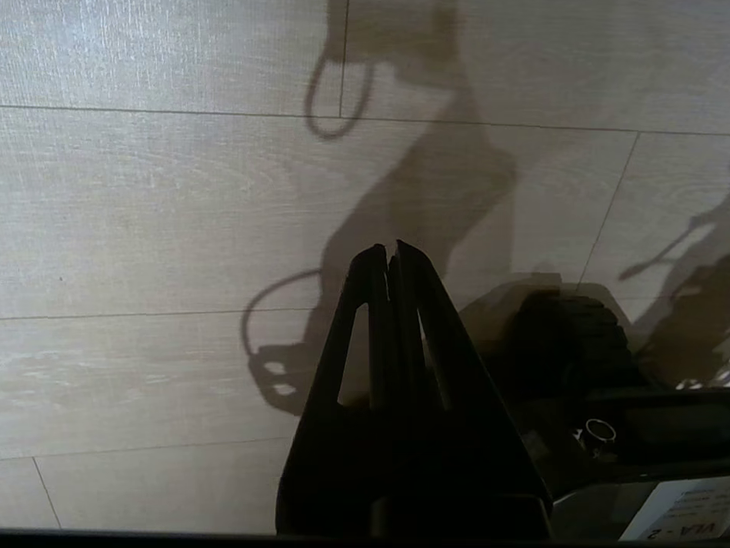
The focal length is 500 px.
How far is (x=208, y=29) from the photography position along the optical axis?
36.6cm

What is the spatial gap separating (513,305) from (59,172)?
1.526 ft

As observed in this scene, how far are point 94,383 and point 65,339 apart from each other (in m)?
0.065

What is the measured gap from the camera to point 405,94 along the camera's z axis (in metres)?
0.421

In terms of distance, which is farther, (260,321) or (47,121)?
(260,321)

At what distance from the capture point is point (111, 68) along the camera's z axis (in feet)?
1.198

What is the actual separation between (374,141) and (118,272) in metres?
0.263

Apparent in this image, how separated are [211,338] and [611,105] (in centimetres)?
44.5

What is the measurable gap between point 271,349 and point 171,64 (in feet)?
0.972

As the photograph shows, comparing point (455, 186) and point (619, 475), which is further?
point (455, 186)

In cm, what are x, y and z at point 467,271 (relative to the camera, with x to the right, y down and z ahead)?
(10.7, -0.2, 53.1)

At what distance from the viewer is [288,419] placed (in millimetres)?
602

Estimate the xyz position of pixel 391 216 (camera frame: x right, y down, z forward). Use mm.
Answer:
(25, -54, 480)

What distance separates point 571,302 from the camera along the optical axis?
513mm

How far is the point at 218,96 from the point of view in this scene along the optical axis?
1.285 feet

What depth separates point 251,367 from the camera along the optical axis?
0.547 meters

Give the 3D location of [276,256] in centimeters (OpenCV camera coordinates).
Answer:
(-8.6, -1.6, 47.9)

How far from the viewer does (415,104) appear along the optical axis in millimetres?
427

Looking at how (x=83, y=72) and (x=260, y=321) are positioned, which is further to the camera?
(x=260, y=321)

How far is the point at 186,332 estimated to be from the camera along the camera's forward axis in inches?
19.88

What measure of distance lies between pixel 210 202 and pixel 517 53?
28.9 cm
